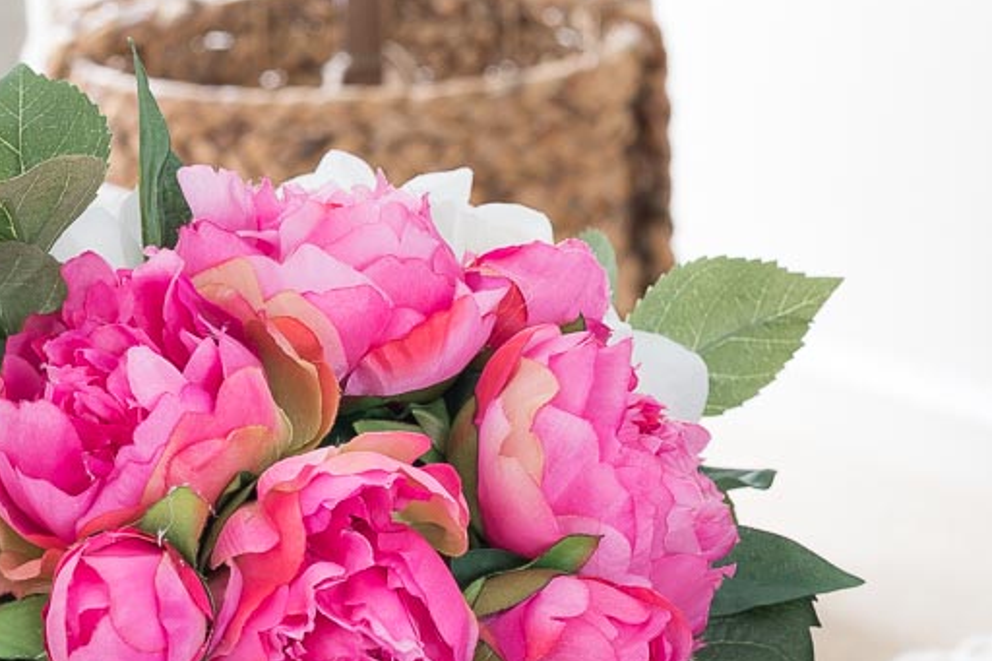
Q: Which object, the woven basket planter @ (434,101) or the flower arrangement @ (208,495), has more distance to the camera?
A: The woven basket planter.
